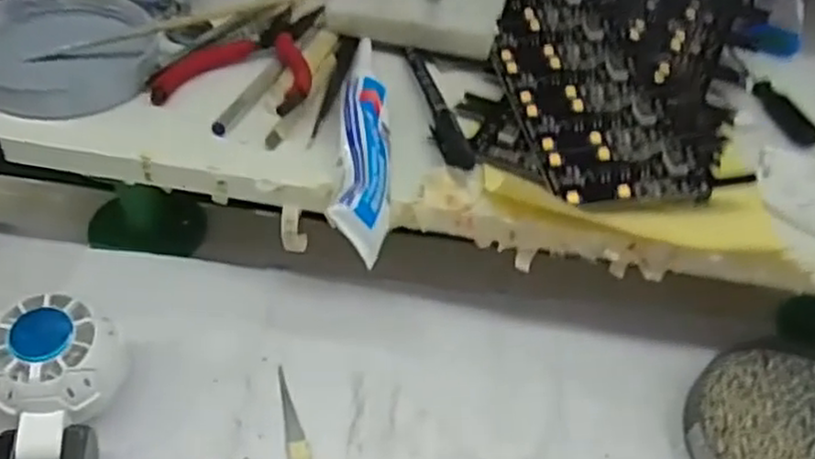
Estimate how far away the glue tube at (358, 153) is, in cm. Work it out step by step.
Edge pixels: (369, 39), (364, 263)
Actual size parallel to the image plane: about 11.3 cm
Apparent size = sqrt((369 - 364)^2 + (263 - 39)^2) = 224 px
Focal length: about 730 px
Distance = focal length * actual size / apparent size = 730 * 11.3 / 224 = 36.8 cm
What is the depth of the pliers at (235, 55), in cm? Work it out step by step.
Edge pixels: (154, 78), (311, 81)
Actual size parallel to the image plane: about 8.9 cm
Apparent size = sqrt((311 - 154)^2 + (81 - 78)^2) = 157 px
Distance = focal length * actual size / apparent size = 730 * 8.9 / 157 = 41.4 cm
